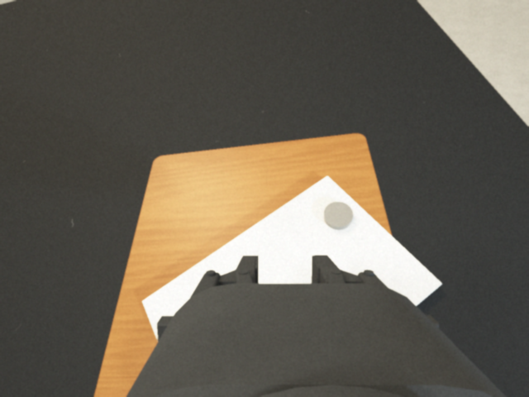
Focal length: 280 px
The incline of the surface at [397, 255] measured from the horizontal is 0°.
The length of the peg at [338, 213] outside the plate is 0.7 centimeters.
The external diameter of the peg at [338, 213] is 2.7 centimeters.
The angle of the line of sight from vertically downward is 33°.
